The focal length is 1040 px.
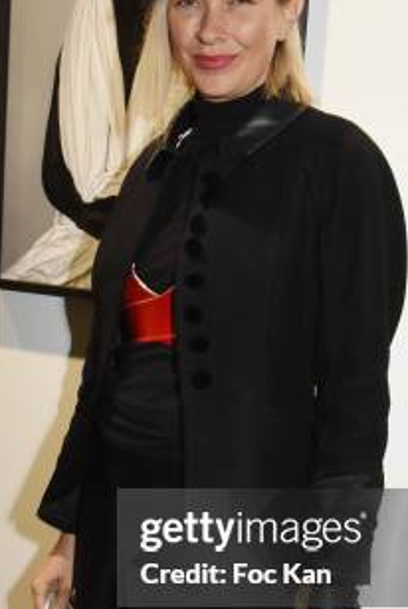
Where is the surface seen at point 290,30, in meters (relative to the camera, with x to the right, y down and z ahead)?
(0.11, -0.33, 1.29)

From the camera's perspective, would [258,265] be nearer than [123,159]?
Yes

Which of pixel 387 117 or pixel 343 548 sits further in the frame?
pixel 387 117

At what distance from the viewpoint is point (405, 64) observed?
1560 mm

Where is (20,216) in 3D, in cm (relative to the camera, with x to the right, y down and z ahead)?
(-33, -16, 187)

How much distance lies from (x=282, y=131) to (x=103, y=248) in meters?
0.30

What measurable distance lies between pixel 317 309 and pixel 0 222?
84 centimetres

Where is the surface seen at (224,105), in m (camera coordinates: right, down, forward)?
(0.03, -0.24, 1.29)

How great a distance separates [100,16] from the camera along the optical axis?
1.77m

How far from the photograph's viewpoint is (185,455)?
4.03ft

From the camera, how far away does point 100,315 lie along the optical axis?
1.36m

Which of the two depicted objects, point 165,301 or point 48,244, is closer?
point 165,301

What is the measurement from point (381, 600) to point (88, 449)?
1.87ft

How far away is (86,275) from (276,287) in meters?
0.67

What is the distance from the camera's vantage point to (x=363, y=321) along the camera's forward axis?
1.17 metres

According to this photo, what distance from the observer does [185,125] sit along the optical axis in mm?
1367

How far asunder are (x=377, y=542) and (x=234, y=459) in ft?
1.65

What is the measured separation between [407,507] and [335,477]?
49 cm

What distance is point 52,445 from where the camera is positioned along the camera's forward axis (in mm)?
1923

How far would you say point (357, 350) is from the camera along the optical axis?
1.17 metres

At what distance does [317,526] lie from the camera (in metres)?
1.17
